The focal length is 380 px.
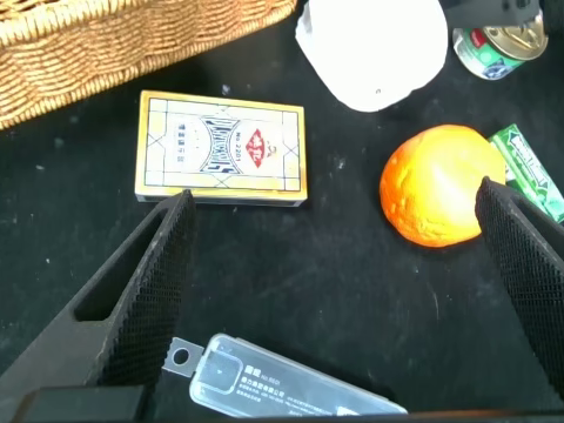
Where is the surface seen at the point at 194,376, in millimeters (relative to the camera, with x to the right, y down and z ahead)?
(-45, 85, 198)

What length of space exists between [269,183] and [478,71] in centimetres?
20.6

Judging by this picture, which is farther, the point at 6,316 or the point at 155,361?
the point at 6,316

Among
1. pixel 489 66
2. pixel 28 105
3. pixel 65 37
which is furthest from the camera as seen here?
pixel 489 66

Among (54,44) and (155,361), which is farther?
(54,44)

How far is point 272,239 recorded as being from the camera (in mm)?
234

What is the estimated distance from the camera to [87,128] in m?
0.23

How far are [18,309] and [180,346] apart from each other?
8.2 centimetres

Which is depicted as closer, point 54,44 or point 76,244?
point 54,44

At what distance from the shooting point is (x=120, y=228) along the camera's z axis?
217 mm

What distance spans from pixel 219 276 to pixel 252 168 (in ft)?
0.21

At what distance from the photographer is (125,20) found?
0.628 ft

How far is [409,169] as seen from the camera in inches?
8.08

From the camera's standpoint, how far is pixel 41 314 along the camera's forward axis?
0.20 m

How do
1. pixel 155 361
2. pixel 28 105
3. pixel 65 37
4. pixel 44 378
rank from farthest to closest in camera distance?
pixel 28 105, pixel 65 37, pixel 155 361, pixel 44 378

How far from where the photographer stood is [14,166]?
21.3 centimetres

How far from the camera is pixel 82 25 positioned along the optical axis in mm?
177

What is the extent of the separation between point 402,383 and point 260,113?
18.7 centimetres

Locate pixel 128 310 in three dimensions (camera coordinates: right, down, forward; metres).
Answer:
(-0.029, 0.019, 0.075)

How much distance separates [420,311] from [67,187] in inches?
8.82

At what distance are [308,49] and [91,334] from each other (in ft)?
0.79

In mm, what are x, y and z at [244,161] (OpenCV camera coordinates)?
(-21, -29, 223)

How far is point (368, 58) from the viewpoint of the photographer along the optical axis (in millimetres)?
238
